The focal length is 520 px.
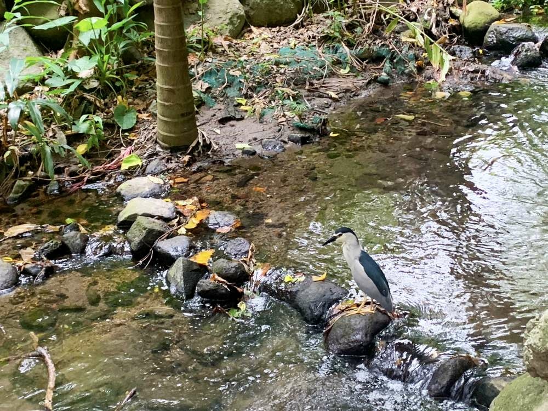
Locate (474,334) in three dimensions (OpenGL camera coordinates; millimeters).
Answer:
(1293, -827, -3363)

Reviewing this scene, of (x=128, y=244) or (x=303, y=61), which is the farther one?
(x=303, y=61)

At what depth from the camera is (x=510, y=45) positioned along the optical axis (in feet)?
28.9

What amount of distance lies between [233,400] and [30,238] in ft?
8.85

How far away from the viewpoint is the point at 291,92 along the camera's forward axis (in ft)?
23.5

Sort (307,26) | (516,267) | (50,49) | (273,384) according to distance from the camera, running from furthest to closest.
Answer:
1. (307,26)
2. (50,49)
3. (516,267)
4. (273,384)

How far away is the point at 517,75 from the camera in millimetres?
8164

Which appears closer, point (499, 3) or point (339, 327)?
point (339, 327)

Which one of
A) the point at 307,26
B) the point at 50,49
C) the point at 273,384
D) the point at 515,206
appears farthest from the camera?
the point at 307,26

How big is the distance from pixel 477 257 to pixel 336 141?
2.74m

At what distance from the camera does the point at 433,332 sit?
11.2 ft

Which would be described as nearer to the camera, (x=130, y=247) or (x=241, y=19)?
(x=130, y=247)

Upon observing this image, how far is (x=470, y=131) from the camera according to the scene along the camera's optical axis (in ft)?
20.8

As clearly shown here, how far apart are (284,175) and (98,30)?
2889 mm

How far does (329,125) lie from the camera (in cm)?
682

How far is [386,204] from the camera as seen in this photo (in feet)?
16.2

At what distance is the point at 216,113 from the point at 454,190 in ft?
10.5

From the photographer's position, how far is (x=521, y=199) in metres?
4.80

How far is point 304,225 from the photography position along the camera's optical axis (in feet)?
15.5

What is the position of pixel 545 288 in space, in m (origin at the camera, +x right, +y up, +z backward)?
(1.91, -0.58, -3.68)

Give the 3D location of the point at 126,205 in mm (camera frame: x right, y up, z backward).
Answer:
(-1483, 3, -5246)

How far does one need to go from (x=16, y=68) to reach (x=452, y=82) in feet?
19.9

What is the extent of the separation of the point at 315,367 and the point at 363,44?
647 centimetres
